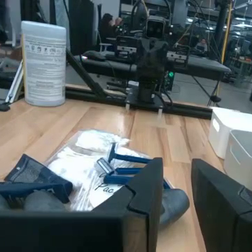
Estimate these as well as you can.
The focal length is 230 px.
What's the depth of the printed label seen at (45, 64) in this frame? Give it in cm. Return JSON.
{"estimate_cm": 55.7}

Length of the printed label seen at (45, 64) (longest side)? Give it in cm. Return JSON.
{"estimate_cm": 15.8}

